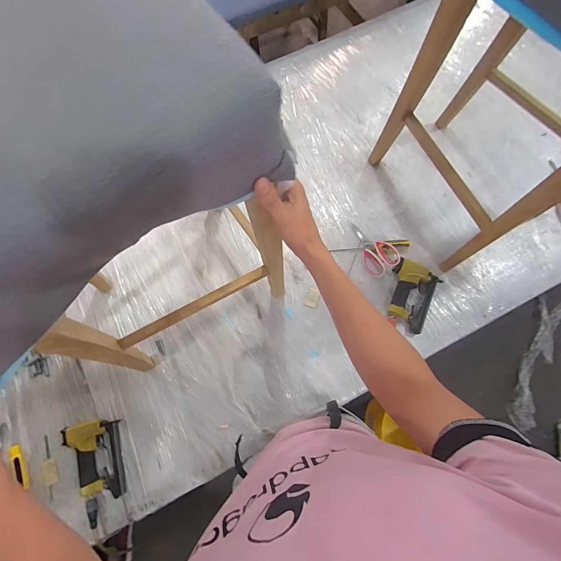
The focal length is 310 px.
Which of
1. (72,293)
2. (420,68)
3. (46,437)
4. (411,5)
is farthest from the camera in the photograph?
(411,5)

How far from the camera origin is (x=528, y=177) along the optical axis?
3.296 ft

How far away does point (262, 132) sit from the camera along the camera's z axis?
0.981 feet

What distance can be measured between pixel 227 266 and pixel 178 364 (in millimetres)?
316

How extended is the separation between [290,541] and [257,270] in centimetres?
51.3

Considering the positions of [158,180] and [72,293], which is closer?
[158,180]

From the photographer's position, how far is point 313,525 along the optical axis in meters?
0.25

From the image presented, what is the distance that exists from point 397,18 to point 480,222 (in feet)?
3.37

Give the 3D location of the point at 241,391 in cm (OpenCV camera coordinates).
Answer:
(-10.6, 30.2, 84.8)

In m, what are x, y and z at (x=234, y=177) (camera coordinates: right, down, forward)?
(-0.048, -0.107, 0.324)

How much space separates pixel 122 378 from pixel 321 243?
0.74 metres

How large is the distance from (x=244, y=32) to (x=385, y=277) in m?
1.15

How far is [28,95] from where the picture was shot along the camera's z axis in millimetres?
270

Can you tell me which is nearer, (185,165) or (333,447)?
(185,165)

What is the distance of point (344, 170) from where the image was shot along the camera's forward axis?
1012 mm

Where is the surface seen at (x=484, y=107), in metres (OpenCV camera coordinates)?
(0.663, -0.562, 1.013)

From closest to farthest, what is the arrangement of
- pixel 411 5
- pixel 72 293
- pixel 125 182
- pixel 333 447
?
pixel 125 182 < pixel 72 293 < pixel 333 447 < pixel 411 5

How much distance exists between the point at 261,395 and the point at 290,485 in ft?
1.72

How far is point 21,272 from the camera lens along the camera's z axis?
0.26 m

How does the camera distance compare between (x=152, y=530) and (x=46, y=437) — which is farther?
(x=152, y=530)

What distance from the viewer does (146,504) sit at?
77.7 centimetres

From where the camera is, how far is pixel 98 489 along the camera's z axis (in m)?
0.78

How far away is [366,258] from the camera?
37.35 inches
